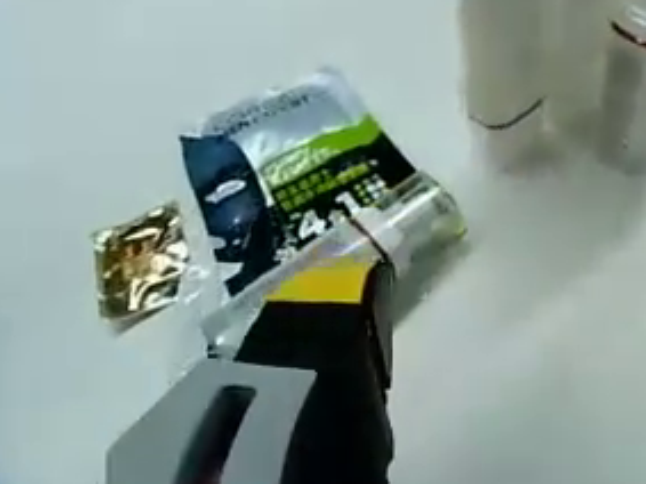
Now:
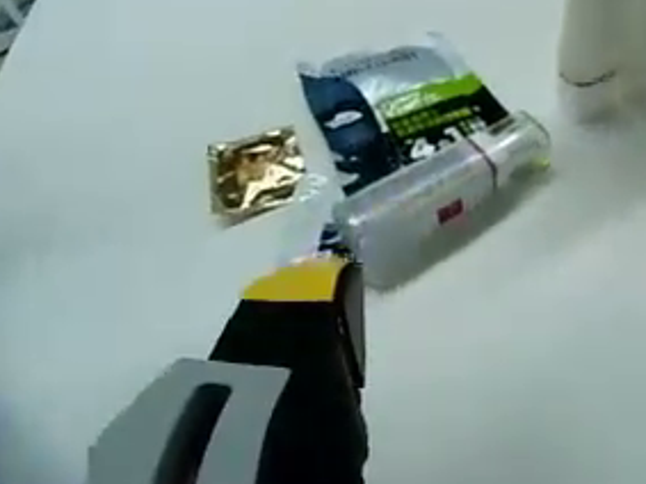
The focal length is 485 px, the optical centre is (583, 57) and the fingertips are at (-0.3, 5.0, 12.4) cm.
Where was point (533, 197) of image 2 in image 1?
[451, 274]
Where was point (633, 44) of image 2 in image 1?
[556, 68]
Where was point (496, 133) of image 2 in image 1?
[396, 198]
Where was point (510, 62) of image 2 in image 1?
[416, 99]
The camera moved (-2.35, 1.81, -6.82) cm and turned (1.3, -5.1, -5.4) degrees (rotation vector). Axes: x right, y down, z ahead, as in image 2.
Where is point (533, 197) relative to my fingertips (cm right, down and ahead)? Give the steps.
In image 1: (451, 274)
Lens distortion: too large to triangulate
Depth ≈ 26.0 cm
Right of the camera ≈ -2.8 cm
Down from the camera ≈ 7.7 cm
From the fingertips = (right, down, depth) − fingertips = (-2.8, 7.7, 26.0) − (-0.3, 5.0, 12.4) = (-2.5, 2.7, 13.6) cm
If I closed now, would that point be between the fingertips? no
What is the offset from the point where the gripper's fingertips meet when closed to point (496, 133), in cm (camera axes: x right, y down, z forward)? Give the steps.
In image 1: (396, 198)
Lens distortion: too large to triangulate
Depth ≈ 25.4 cm
Right of the camera = (x − centre x) × depth ÷ focal length = (496 − 583) × 25.4 ÷ 485 = -4.6 cm
Down from the camera = (y − centre y) × depth ÷ focal length = (133 − 57) × 25.4 ÷ 485 = 4.0 cm
From the fingertips = (right, down, depth) − fingertips = (-4.6, 4.0, 25.4) − (-0.3, 5.0, 12.4) = (-4.3, -1.0, 13.0) cm
If I closed now, would that point be between the fingertips? no
